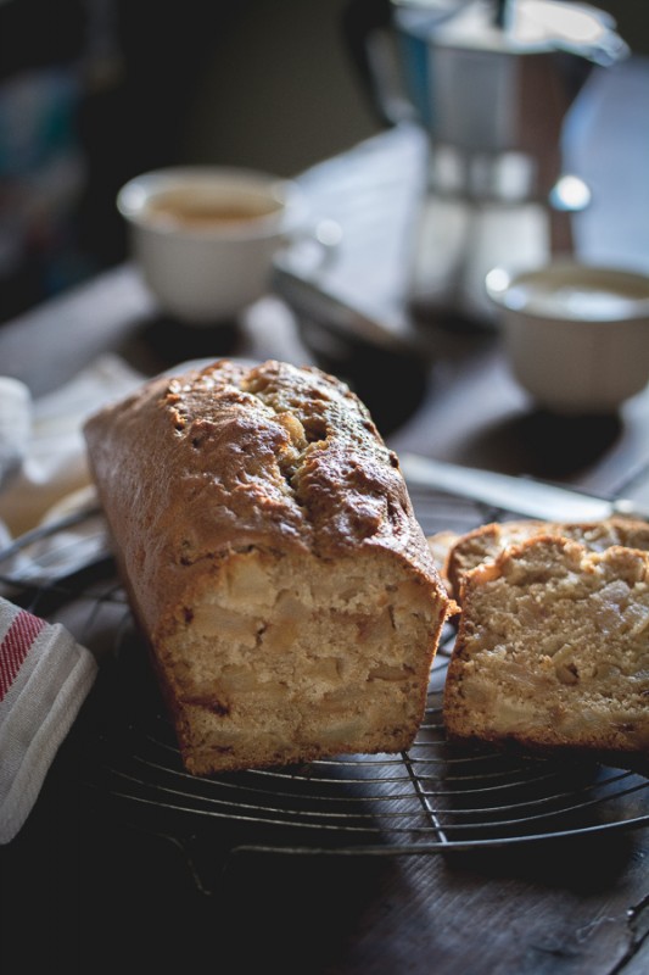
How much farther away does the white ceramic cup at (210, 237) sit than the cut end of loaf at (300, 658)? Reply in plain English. Just about 31 centimetres.
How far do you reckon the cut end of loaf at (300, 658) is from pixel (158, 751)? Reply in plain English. Best guess: 7 centimetres.
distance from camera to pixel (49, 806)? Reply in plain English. Roughly 60 centimetres.
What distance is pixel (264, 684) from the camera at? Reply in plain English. I'd estimate 60 centimetres.
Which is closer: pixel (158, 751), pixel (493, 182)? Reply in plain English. Pixel (158, 751) is nearer the lens.
